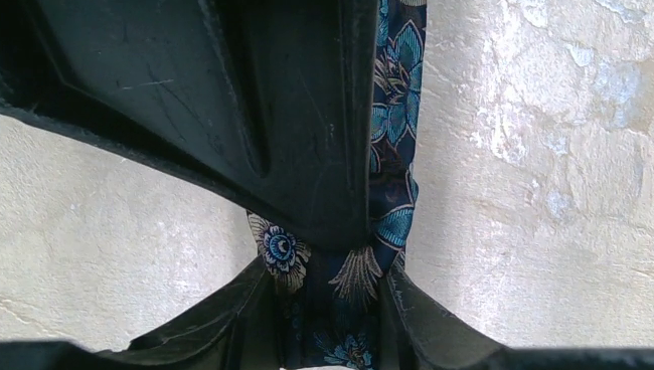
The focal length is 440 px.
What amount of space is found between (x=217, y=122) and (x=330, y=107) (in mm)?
22

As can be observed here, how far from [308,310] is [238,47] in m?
0.075

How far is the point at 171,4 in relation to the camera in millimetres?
70

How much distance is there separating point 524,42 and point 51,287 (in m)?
0.197

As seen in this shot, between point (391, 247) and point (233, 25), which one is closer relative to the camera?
point (233, 25)

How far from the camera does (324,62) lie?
0.075 m

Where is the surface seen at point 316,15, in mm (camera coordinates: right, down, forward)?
(-2, -27, 69)

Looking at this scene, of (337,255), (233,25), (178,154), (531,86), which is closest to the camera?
(233,25)

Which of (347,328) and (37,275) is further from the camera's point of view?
(37,275)

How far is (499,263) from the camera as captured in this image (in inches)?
6.41

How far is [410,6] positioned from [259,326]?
109 mm

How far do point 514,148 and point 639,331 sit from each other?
93 millimetres

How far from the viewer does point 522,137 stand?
15.4 centimetres

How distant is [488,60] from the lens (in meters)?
0.149

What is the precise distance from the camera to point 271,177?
9.8cm

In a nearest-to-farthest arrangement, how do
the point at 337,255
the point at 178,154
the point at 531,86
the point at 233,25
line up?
the point at 233,25 → the point at 178,154 → the point at 337,255 → the point at 531,86

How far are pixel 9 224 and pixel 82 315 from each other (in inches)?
1.68

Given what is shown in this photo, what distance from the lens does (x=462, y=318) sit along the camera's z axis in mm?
168

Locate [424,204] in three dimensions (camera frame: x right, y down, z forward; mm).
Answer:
(36, 7, 160)

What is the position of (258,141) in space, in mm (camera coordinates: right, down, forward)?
(-14, -9, 89)

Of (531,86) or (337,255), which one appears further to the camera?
(531,86)

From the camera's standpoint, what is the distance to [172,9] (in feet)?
0.231

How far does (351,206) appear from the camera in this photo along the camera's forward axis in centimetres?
10.5
